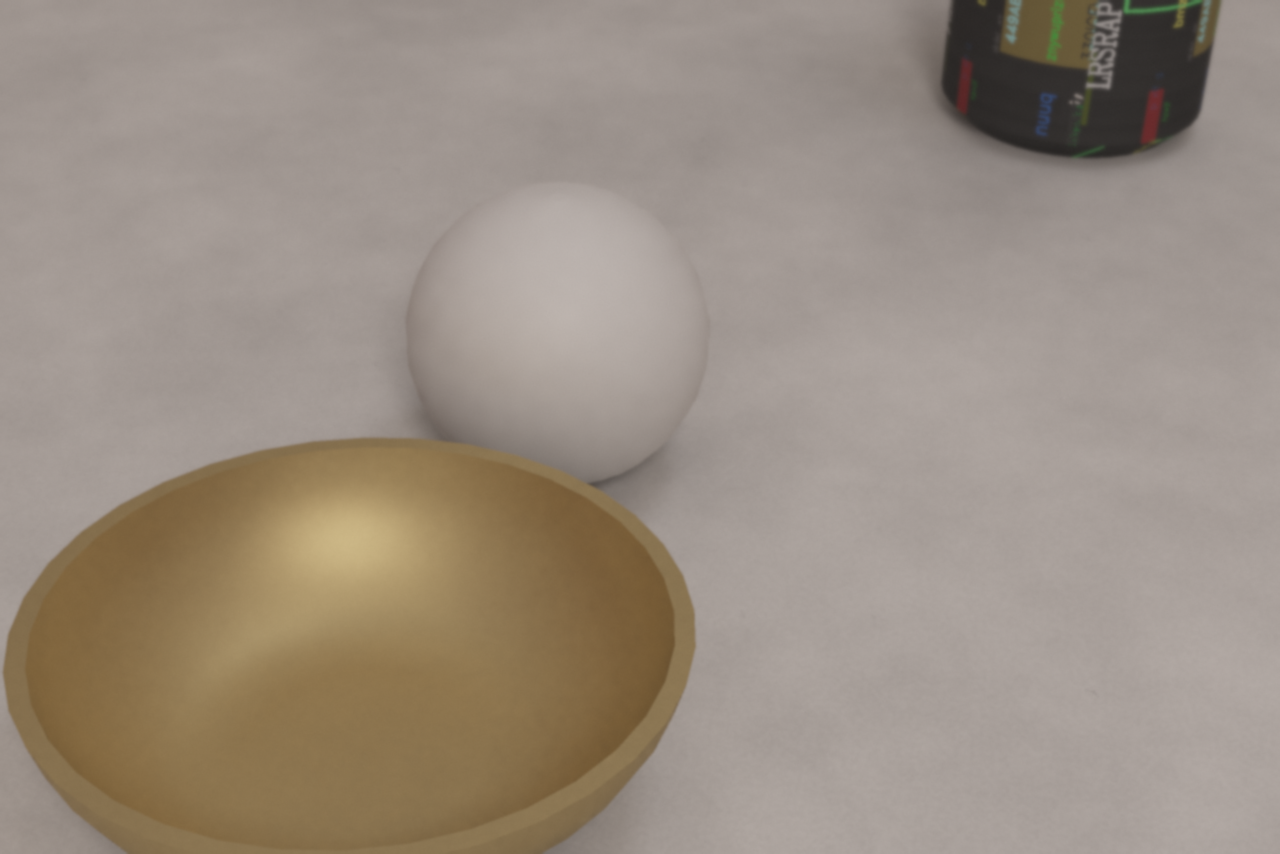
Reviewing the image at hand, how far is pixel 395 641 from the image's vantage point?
12.81 inches

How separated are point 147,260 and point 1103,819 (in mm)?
245

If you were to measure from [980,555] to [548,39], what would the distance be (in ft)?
0.823

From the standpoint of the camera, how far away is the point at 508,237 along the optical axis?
1.121 ft

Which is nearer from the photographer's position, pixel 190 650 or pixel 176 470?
pixel 190 650

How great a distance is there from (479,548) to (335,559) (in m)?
0.024

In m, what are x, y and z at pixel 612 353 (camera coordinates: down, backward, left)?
(-0.012, -0.338, 0.005)

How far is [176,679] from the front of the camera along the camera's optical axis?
31.1 centimetres

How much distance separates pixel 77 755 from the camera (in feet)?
0.929

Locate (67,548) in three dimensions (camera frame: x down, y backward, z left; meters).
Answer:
(0.018, -0.304, 0.086)

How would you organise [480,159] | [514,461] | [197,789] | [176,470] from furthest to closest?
[480,159] > [176,470] > [514,461] > [197,789]

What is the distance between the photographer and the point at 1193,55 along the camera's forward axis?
1.592 feet

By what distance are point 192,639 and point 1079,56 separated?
0.265m

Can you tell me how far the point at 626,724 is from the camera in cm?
29.4

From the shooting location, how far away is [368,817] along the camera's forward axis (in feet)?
0.956

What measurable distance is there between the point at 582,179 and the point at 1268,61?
203mm

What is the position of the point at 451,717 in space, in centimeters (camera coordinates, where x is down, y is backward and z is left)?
(4.5, -31.0, 2.9)

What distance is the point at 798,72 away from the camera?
0.538 metres

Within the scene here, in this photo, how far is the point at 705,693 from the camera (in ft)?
1.058

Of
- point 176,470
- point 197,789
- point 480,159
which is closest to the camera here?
point 197,789

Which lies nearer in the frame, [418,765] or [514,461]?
[418,765]

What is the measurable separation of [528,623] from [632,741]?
0.055m

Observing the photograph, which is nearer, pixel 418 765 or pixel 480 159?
pixel 418 765
